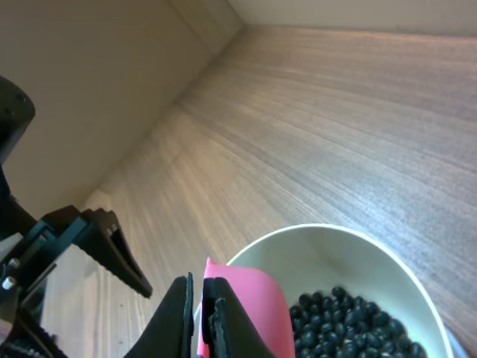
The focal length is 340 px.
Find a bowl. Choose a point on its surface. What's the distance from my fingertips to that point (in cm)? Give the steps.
Where the fingertips would meet: at (201, 293), depth ≈ 9.5 cm
Bowl: at (316, 256), depth ≈ 24.9 cm
Forward = object depth − fingertip depth = 24.9 − 9.5 = 15.4 cm
Right of the fingertips ≈ 8.4 cm
Down from the fingertips ≈ 3.0 cm
Straight-line distance = √(forward² + right² + down²) = √(15.4² + 8.4² + 3.0²) = 17.8 cm
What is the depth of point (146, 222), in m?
0.614
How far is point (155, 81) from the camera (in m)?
0.842
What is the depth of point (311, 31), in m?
0.605
